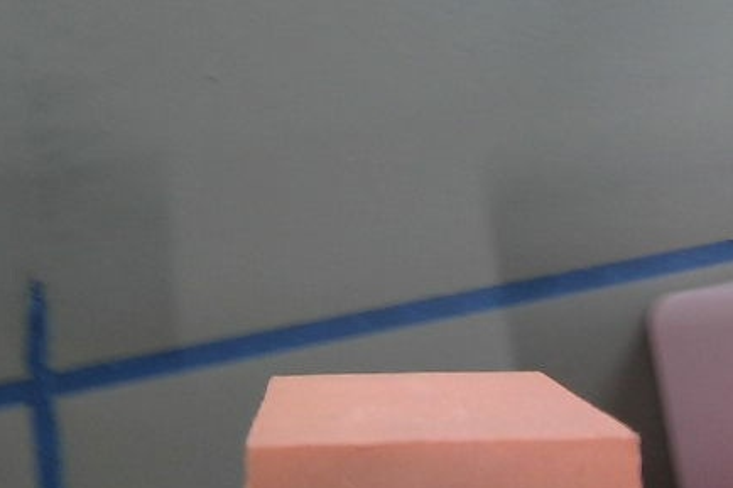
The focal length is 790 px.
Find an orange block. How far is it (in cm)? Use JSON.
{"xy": [389, 477], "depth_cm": 11.4}
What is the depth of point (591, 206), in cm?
33.4
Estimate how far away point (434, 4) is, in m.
0.336
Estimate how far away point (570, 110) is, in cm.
33.9
